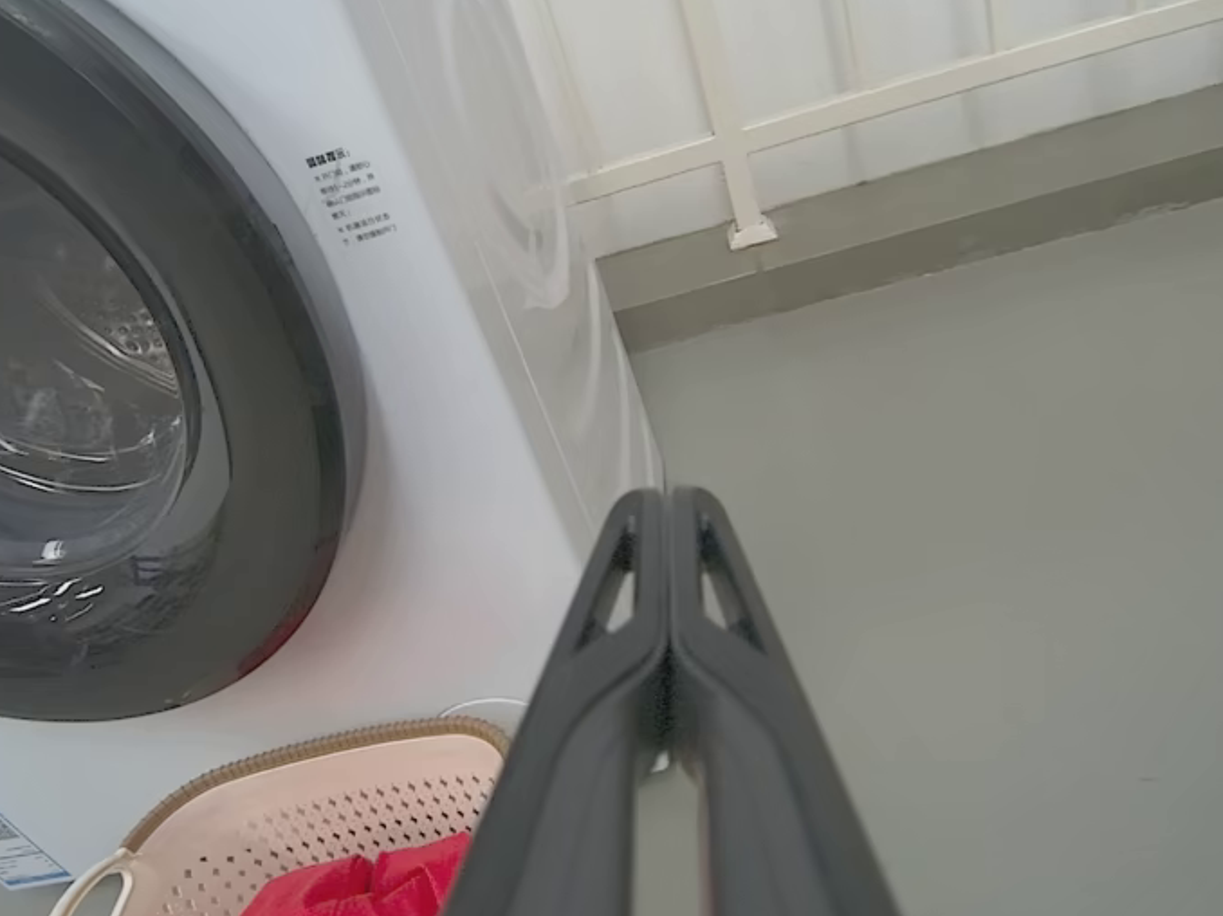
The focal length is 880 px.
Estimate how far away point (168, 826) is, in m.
0.572
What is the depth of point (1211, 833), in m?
0.472
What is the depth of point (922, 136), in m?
1.293
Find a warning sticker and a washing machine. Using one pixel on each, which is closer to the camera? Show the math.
Warning sticker: pixel (345, 175), depth ≈ 41.9 cm
Washing machine: pixel (49, 302), depth ≈ 48.9 cm
Comparison: 41.9 < 48.9
Closer: warning sticker
